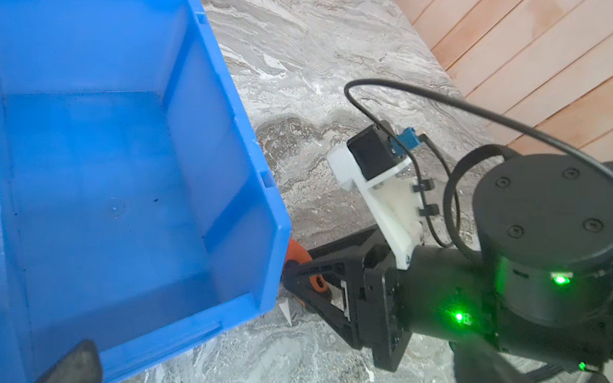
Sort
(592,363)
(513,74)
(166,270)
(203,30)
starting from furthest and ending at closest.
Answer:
(513,74), (166,270), (203,30), (592,363)

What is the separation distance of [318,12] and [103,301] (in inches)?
19.27

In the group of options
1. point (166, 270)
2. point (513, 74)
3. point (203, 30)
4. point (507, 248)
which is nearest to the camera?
point (507, 248)

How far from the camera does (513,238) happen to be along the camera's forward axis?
0.17m

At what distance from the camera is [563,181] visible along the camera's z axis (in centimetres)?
18.0

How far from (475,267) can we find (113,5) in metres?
0.30

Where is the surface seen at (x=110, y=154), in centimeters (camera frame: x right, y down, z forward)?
(-16.6, -2.9, 28.8)

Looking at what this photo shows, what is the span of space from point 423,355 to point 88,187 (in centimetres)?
33.7

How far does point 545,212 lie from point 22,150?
13.28 inches

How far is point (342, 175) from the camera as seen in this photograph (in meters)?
0.26

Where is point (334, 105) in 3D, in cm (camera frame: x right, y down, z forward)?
(3.5, -10.7, 47.0)

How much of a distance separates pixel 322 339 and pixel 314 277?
57 millimetres

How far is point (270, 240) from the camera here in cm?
22.5

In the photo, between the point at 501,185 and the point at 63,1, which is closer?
the point at 501,185

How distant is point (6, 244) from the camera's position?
15.5 centimetres

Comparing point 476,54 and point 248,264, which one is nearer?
point 248,264

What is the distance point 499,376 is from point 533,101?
0.71 meters

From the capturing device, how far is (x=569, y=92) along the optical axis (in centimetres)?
62.3

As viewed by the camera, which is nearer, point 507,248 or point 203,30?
point 507,248

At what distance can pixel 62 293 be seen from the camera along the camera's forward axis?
0.777ft

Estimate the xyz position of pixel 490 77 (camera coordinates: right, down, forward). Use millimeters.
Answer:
(350, -207, 696)

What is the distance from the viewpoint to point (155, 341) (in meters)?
0.20

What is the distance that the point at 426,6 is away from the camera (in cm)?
72.9
